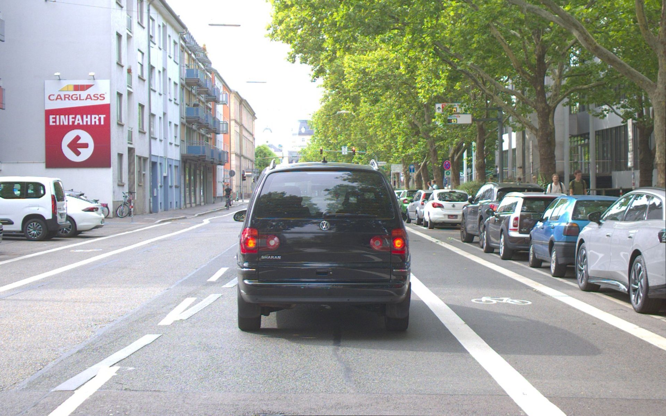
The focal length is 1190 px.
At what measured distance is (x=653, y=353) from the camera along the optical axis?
1107cm

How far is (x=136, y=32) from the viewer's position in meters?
58.6

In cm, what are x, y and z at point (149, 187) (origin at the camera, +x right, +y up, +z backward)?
(-957, 86, -6281)

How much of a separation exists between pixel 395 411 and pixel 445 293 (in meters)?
8.75

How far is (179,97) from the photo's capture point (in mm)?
75740

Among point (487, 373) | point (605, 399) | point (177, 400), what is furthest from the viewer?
point (487, 373)

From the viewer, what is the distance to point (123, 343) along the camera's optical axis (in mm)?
11099

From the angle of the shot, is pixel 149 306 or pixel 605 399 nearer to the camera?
pixel 605 399

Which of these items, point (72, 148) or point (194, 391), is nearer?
point (194, 391)

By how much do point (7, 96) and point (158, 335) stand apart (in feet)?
128

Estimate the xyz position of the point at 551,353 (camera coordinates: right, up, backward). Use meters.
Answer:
(2.03, -1.37, -10.96)

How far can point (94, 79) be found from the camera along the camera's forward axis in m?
54.8

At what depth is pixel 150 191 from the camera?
62889 mm

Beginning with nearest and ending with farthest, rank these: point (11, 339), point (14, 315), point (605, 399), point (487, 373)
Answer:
point (605, 399) → point (487, 373) → point (11, 339) → point (14, 315)

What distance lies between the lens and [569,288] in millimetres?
18042

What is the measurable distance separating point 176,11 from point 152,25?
9.38 m

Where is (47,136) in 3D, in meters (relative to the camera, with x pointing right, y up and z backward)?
(-13.07, 3.07, -54.88)

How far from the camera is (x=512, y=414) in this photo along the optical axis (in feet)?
26.2

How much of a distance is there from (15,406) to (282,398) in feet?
5.97

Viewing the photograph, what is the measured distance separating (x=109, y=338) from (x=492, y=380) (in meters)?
4.10

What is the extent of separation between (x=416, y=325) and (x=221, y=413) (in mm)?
4108

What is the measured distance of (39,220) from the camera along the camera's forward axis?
34452 mm

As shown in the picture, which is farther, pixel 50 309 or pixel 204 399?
pixel 50 309
